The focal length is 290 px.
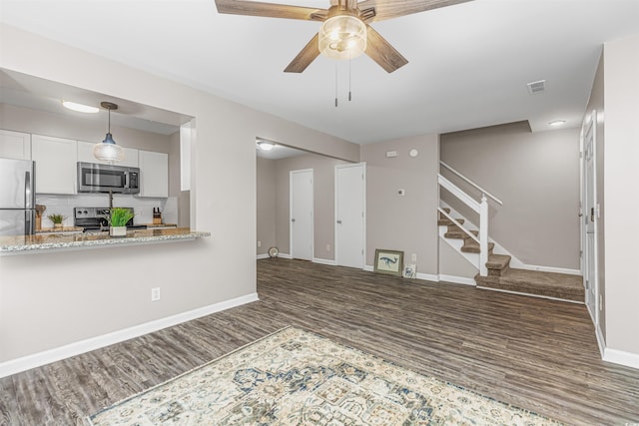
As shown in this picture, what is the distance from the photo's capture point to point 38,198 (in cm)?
398

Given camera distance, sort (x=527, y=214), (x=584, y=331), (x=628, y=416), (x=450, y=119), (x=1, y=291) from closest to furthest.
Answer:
(x=628, y=416)
(x=1, y=291)
(x=584, y=331)
(x=450, y=119)
(x=527, y=214)

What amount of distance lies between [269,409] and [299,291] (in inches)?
99.8

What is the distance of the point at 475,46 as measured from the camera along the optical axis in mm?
2285

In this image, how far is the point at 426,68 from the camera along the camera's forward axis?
2629 millimetres

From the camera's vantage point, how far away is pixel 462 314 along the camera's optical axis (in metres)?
3.29

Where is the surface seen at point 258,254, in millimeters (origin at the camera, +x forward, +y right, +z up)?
(7066, -1501, -1025)

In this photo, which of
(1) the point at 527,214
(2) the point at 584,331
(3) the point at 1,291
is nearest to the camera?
(3) the point at 1,291

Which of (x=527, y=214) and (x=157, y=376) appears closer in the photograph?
(x=157, y=376)

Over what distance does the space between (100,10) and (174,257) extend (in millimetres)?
2109

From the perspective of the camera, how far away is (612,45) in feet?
7.37

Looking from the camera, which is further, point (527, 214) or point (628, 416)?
point (527, 214)

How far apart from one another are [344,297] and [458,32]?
3.17 m

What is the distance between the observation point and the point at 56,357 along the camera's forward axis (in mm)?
2273

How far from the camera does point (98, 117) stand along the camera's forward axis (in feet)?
13.5

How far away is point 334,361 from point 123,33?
2940mm

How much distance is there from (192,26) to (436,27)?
1.73 meters

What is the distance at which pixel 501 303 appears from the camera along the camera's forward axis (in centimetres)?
366

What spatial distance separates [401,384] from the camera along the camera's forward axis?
6.36ft

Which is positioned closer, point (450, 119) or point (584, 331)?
point (584, 331)

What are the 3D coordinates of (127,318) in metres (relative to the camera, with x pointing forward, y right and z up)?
(2.68, -1.78, -0.98)

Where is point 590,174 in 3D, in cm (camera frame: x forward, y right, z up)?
(318, 298, 43)

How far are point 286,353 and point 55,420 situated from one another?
1.43 metres
